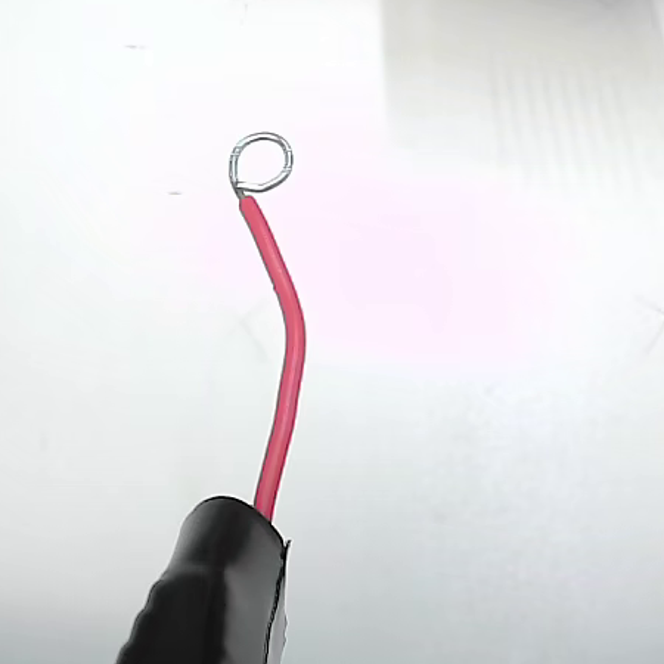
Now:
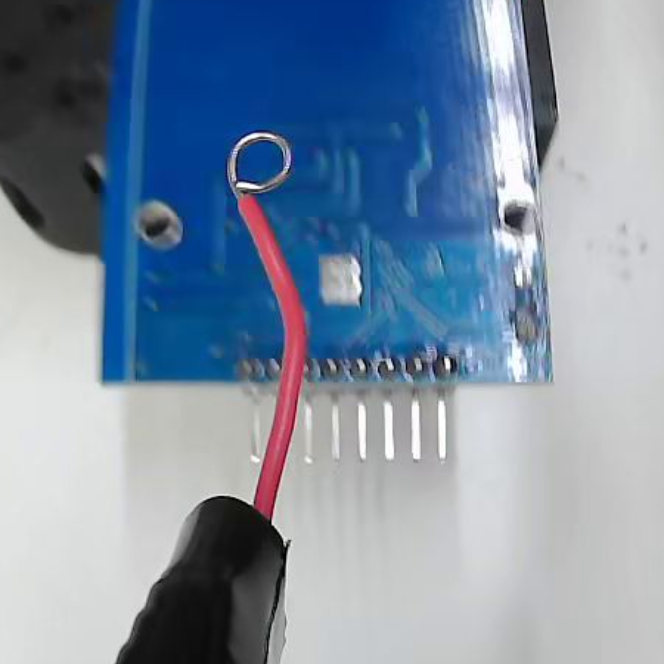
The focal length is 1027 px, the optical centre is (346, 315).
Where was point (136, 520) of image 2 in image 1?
[377, 110]
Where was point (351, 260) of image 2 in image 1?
out of view
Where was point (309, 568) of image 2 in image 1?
[542, 147]
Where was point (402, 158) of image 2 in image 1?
out of view
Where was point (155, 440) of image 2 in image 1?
[393, 51]
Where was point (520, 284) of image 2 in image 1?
out of view
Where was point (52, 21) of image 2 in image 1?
out of view
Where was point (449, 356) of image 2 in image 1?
out of view
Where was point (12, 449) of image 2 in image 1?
[249, 62]
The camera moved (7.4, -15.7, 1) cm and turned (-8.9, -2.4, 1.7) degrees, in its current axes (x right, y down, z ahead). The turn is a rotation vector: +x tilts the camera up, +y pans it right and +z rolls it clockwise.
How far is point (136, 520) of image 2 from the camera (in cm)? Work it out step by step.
In image 1: (377, 110)
Lens distortion: too large to triangulate
Depth ~ 26.2 cm
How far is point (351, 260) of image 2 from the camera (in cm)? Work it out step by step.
In image 1: out of view, so can't triangulate
Depth ~ 19.5 cm
